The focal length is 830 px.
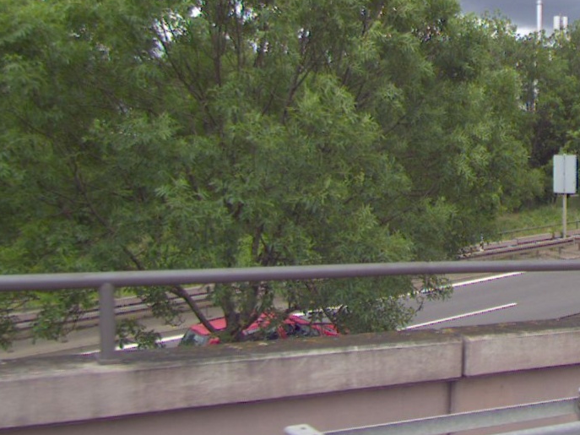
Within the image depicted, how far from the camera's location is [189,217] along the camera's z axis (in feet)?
26.6

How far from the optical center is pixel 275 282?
8.26m

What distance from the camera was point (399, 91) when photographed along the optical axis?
9778 millimetres

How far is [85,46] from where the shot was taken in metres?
10.8

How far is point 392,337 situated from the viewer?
9.00m

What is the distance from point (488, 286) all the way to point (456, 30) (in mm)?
17280

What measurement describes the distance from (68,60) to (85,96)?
0.49 metres

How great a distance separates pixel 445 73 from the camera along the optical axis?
403 inches

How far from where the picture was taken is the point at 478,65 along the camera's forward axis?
10.0m

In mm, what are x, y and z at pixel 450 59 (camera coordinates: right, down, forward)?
(1974, -1867, 9987)

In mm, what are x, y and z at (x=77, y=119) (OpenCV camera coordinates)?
(-2539, -1164, 10787)

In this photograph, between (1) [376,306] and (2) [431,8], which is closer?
(1) [376,306]

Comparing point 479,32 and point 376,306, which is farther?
point 479,32

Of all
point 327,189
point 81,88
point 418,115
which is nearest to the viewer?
point 327,189

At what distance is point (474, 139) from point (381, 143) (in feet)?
4.09

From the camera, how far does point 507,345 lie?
18680 mm

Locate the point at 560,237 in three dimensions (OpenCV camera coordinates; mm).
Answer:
(10630, 790, 31445)

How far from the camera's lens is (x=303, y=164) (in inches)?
332

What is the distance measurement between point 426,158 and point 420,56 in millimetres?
1569

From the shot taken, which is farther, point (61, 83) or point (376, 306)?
point (61, 83)

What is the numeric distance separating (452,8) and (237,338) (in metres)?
5.14

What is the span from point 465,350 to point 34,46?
508 inches

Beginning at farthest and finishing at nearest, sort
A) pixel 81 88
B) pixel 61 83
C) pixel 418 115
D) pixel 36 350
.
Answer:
pixel 36 350
pixel 81 88
pixel 418 115
pixel 61 83
